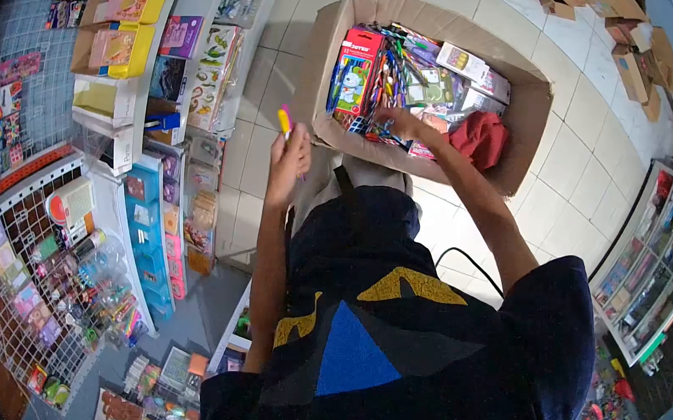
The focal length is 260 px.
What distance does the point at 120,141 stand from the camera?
544 mm

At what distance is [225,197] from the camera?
1.422m

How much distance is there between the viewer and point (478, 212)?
1.201 feet

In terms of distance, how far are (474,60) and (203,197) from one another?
1.355 meters

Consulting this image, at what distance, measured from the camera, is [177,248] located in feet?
3.609

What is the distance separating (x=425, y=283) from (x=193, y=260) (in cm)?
158.8

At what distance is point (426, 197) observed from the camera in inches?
69.60

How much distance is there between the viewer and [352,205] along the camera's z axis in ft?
1.465

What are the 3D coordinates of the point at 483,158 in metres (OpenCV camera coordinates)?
(0.375, -0.133, 0.577)

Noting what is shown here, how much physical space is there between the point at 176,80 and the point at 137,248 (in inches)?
28.63

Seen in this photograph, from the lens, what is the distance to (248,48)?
0.938 m

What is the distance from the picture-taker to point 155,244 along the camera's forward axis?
0.868 m

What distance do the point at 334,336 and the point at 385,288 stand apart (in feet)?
0.280

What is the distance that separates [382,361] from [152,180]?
3.087 feet

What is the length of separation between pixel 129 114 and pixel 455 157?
843 millimetres

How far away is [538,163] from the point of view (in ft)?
3.914

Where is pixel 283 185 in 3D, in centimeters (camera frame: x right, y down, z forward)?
(-8.0, -3.8, 38.8)

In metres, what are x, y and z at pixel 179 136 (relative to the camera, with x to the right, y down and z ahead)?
(-0.624, -0.291, 0.863)
